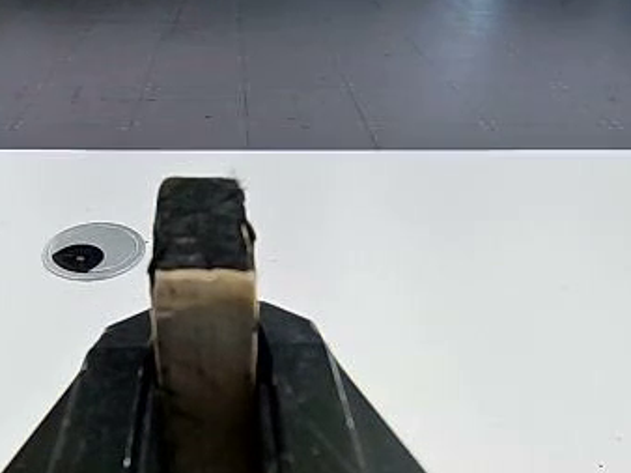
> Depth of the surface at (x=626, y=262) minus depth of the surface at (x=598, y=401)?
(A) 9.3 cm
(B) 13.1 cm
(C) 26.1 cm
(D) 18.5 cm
A
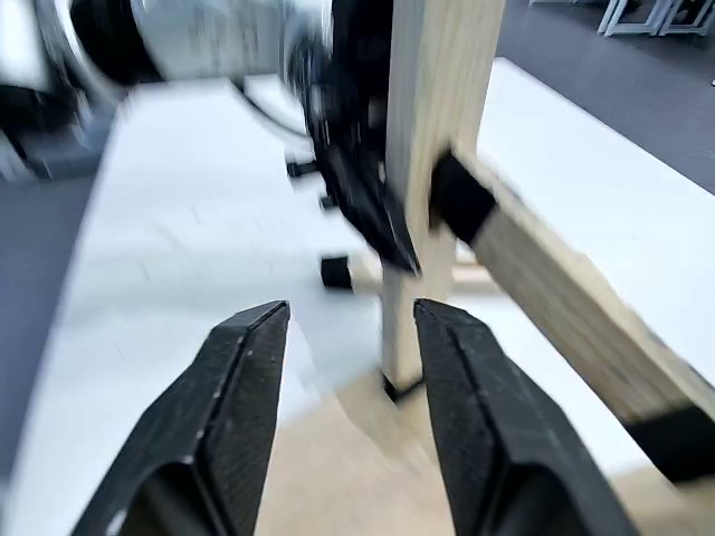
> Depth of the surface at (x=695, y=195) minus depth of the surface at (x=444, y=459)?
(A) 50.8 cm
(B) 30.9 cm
B
